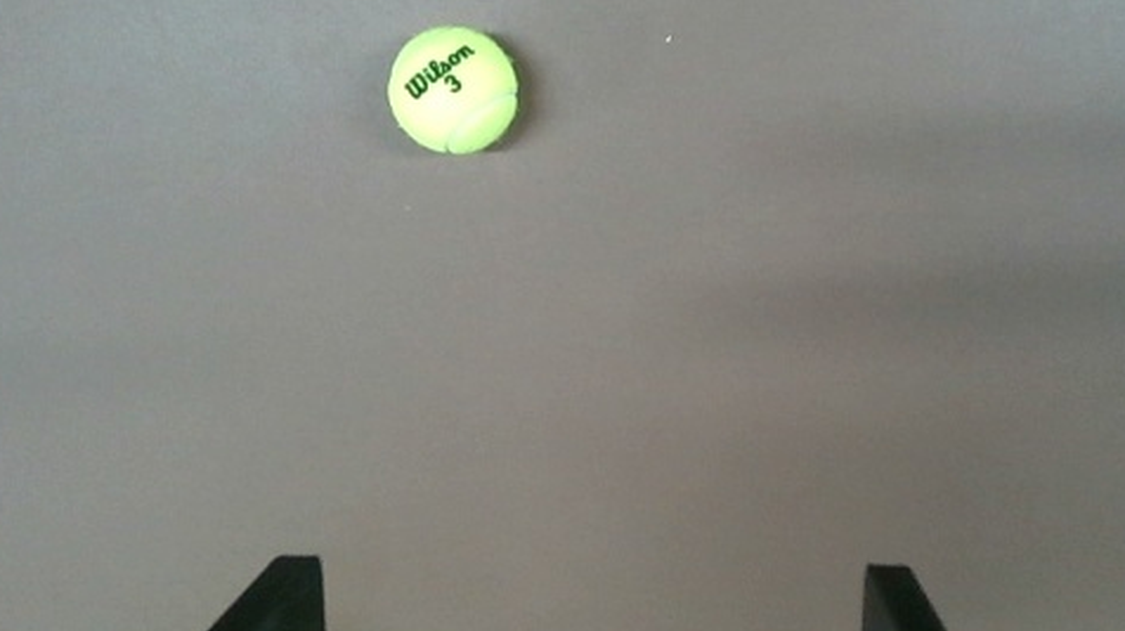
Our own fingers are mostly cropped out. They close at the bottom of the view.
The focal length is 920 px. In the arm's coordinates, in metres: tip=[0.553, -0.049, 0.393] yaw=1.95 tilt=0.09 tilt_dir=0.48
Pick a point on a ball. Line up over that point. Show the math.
Ball: pixel (452, 90)
Where the gripper would land: (629, 256)
Offset right in the image ≈ -0.087 m
Offset up in the image ≈ 0.099 m
Image right, in the arm's axes = (cos(yaw), sin(yaw)) = (cos(1.95), sin(1.95)) = (-0.370, 0.929)
Image up, in the arm's axes = (-sin(yaw), cos(yaw)) = (-0.929, -0.370)
Move = offset right × image right + offset up × image up = -0.087 × (-0.370, 0.929) + 0.099 × (-0.929, -0.370) = (-0.060, -0.117) m
Goal = tip + move = (0.553, -0.049) + (-0.060, -0.117) = (0.493, -0.166) m
Distance to move = √((-0.060)² + (-0.117)²) = 0.131 m
Already lined up (within 0.02 m)? 0.131 ≥ 0.02, so no
